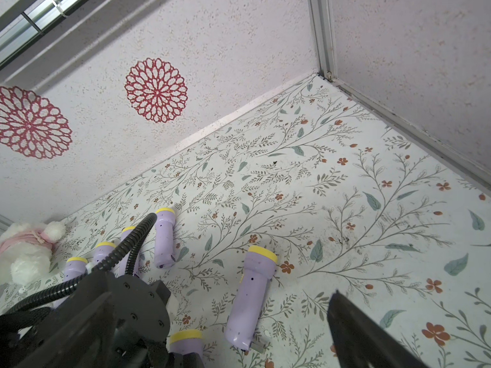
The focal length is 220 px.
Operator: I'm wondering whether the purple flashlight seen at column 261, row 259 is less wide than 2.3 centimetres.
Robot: No.
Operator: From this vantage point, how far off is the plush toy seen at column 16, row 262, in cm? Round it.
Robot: 51 centimetres.
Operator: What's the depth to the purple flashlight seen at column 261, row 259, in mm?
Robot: 306 millimetres.
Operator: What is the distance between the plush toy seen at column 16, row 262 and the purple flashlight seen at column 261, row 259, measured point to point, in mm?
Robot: 589 millimetres.
